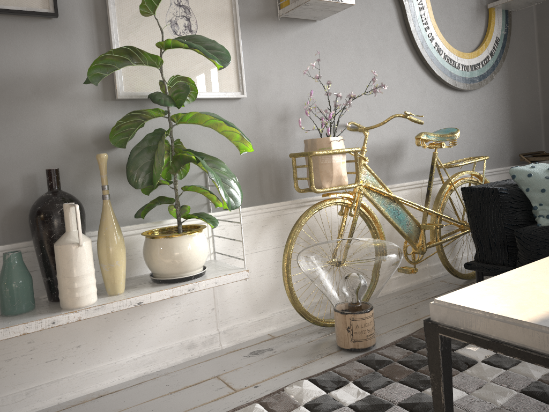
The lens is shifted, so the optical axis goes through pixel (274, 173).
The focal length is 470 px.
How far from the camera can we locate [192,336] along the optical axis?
6.62 ft

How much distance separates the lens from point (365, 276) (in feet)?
5.80

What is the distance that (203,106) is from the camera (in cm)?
207

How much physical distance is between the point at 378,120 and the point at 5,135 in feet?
5.99

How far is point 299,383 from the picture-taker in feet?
5.40

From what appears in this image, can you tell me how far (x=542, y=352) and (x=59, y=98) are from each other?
167 centimetres

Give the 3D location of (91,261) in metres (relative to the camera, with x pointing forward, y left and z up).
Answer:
(1.53, 0.59, -0.28)

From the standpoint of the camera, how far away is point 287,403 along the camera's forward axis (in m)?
1.54

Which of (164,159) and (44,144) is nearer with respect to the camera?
(44,144)

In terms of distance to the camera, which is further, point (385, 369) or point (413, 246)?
point (413, 246)

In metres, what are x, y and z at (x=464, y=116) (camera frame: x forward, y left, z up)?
(3.08, -1.23, 0.37)

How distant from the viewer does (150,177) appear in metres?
1.63

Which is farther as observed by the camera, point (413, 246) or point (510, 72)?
point (510, 72)

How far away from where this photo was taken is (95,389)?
177 cm

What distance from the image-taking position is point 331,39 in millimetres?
2472

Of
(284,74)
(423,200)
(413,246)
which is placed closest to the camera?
(284,74)

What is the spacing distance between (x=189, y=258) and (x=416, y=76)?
6.04 ft

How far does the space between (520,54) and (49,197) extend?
3.30 metres

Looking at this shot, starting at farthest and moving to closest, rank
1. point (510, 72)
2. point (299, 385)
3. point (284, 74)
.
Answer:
1. point (510, 72)
2. point (284, 74)
3. point (299, 385)

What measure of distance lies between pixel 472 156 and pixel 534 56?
1.29 m

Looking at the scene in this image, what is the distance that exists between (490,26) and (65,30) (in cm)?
270

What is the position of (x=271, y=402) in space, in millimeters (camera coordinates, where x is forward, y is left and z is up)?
(1549, 11, -748)

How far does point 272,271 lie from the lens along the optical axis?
7.36 feet
